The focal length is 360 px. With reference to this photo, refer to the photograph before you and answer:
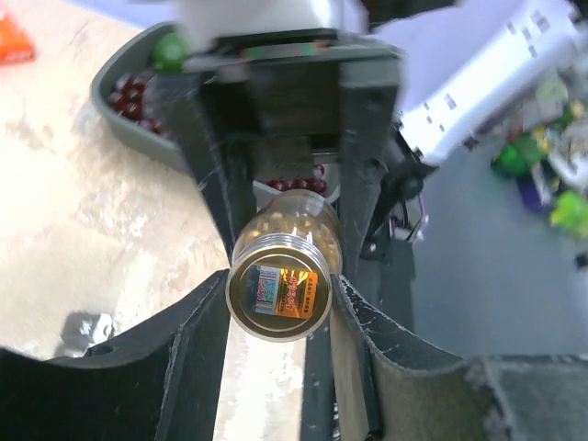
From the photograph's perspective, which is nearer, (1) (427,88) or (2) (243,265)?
(2) (243,265)

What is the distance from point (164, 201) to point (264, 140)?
314 millimetres

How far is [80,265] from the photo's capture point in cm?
38.2

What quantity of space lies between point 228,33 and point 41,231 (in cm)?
36.1

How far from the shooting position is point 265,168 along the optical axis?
8.30 inches

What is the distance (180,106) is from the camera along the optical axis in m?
0.14

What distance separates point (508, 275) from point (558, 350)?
0.436 feet

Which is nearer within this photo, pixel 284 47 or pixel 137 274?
pixel 284 47

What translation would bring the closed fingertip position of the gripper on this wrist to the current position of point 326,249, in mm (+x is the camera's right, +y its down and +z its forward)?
(19, -13, 3)

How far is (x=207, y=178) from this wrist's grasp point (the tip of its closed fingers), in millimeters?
61

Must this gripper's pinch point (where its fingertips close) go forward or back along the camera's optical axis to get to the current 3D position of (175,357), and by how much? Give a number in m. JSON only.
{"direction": "back", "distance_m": 0.070}

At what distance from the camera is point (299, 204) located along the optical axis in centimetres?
17.3

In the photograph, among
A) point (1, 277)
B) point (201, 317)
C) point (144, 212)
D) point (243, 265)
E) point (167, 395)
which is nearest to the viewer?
point (167, 395)

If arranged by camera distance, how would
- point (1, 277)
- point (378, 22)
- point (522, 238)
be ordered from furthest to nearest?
point (522, 238) → point (1, 277) → point (378, 22)

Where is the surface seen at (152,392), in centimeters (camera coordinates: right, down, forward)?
(-2.7, 3.1, 6.6)

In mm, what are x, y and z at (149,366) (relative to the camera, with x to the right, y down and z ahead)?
(-27, 26, 64)

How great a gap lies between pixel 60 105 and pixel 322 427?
52.2 centimetres

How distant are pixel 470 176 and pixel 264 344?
1.808 feet

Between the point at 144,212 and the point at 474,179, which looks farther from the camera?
the point at 474,179

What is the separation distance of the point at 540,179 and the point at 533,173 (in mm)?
19

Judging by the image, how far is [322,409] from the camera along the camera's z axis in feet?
1.30

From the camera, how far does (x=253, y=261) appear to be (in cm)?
13.1

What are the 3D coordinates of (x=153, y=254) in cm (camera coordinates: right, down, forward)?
(-17.0, 3.7, 41.7)

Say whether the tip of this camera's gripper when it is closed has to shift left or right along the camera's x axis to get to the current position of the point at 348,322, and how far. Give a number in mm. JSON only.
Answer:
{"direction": "right", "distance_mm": 21}

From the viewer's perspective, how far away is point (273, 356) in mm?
406

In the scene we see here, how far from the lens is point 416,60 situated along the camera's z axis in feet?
2.20

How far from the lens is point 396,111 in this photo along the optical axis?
14.0 centimetres
